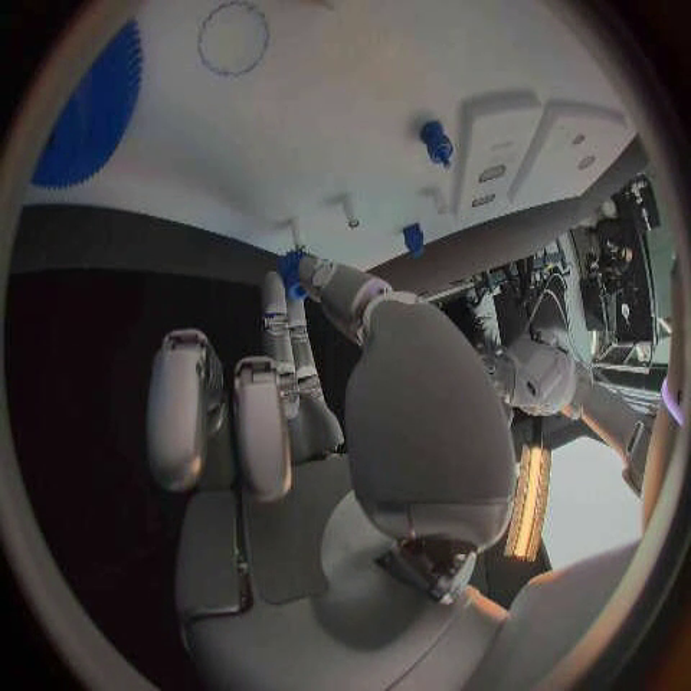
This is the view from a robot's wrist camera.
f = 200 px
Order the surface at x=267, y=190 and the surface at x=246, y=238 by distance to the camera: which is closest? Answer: the surface at x=267, y=190
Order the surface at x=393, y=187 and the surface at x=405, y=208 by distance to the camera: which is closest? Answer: the surface at x=393, y=187
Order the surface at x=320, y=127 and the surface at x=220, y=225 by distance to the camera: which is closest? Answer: the surface at x=320, y=127
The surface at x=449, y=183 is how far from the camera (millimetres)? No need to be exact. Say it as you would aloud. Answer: one hundred twenty-two millimetres
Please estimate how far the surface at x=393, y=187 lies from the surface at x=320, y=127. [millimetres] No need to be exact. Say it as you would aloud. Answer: seventy-three millimetres
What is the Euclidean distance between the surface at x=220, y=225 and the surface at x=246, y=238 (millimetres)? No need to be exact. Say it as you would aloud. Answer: twenty-six millimetres
